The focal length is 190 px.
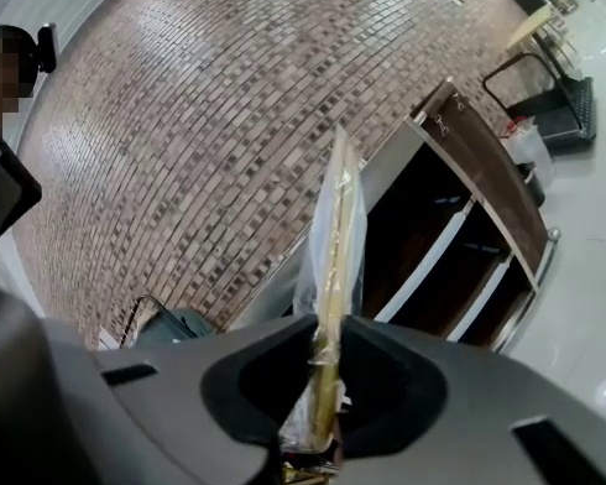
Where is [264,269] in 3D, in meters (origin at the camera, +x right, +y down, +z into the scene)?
(-0.204, 0.140, 0.982)

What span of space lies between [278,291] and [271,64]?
1159 millimetres

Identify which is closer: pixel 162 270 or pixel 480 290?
pixel 480 290

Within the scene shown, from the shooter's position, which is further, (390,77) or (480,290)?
(390,77)

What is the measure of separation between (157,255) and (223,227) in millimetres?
491

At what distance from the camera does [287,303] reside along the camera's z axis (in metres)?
0.452

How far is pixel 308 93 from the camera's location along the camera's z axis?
80.4 cm

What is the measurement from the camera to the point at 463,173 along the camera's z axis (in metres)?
0.370

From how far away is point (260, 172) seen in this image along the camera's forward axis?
894mm

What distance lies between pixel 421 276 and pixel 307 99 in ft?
3.195

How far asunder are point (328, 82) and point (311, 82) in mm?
96

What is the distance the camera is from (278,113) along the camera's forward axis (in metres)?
0.833

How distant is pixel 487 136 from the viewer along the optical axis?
14.37 inches

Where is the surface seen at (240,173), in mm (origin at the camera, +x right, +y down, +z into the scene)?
(-326, -342, 900)

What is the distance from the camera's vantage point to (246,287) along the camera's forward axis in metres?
1.007

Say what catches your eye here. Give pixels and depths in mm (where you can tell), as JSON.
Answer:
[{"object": "brick wall", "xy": [181, 126], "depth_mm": 864}, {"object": "slipper", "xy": [335, 262]}]

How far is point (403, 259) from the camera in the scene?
559 mm

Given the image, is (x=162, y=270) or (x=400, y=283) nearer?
(x=400, y=283)
